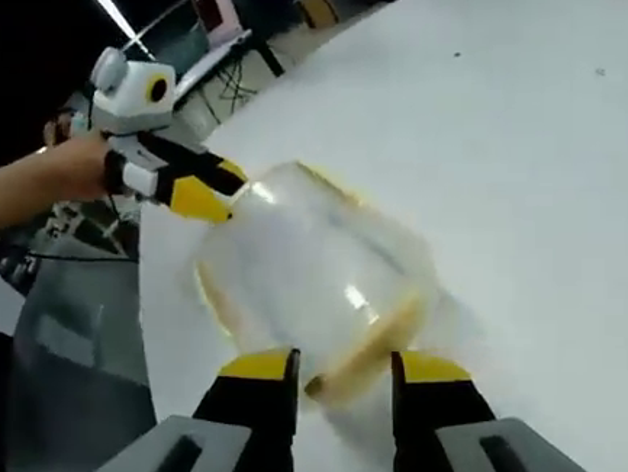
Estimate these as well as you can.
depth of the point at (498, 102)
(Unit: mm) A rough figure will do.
259 mm
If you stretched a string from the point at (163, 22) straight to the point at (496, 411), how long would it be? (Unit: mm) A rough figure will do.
6138 mm
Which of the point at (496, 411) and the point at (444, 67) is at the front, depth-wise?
the point at (496, 411)
